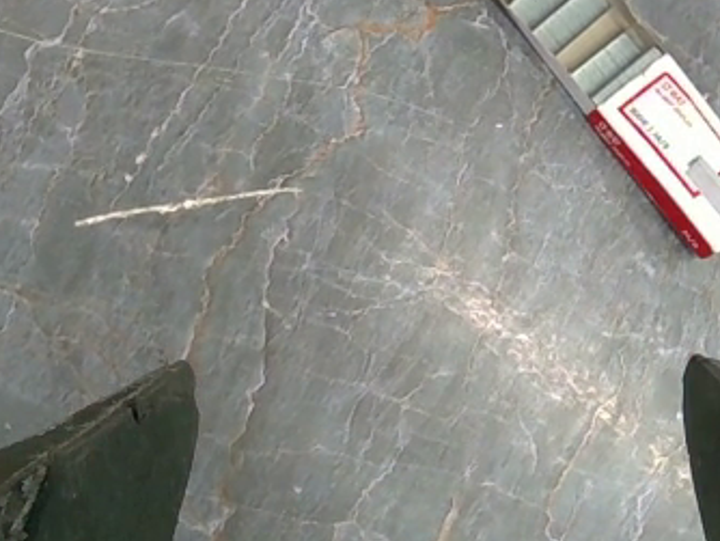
In the actual world, point <639, 255> is how far from point <350, 363>? Give it in inches. Number only.
4.5
Length of the straight line joining point <195, 177> and point <300, 436>? Give it in inches. Number only.
3.5
Estimate how far from the lens point <639, 255> is. Give it in inches. Number only.
12.0
How far off is point <449, 238> from whoever took this picture? Give it in inches. Number only.
11.5
From the camera, how far is point <350, 363>? Give it in inches. Number only.
11.0
depth of point <257, 225>
Give it in inches. Number only.
11.0
